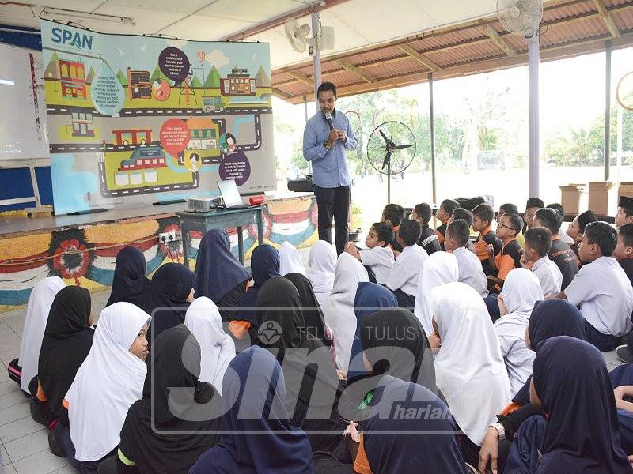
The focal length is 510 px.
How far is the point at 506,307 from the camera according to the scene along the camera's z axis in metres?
2.65

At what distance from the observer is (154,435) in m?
1.58

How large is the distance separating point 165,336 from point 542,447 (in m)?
1.16

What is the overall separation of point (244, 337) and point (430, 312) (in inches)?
39.0

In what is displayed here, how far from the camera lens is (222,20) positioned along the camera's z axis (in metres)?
6.26

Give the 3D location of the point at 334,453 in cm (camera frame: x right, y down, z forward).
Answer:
(6, 78, 183)

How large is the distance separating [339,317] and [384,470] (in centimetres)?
145

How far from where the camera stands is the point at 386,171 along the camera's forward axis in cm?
666

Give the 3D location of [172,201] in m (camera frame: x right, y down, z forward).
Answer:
(-1.71, -0.42, 6.10)

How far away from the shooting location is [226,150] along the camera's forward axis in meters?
6.41

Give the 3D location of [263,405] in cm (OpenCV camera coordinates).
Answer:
(-14, 45, 136)

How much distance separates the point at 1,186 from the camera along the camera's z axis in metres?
5.96

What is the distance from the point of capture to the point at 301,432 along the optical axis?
1.45 metres

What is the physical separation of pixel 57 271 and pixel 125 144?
5.81 ft

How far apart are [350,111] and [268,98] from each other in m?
2.60

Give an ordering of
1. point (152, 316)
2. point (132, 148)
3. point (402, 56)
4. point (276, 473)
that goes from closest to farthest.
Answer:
1. point (276, 473)
2. point (152, 316)
3. point (132, 148)
4. point (402, 56)

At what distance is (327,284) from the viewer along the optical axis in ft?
11.6

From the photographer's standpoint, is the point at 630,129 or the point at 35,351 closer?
the point at 35,351

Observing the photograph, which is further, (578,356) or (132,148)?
(132,148)

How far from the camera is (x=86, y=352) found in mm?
2275

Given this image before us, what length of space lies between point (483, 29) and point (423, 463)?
584cm

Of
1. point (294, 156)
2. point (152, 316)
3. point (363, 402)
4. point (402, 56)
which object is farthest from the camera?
point (294, 156)

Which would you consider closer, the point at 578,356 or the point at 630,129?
the point at 578,356
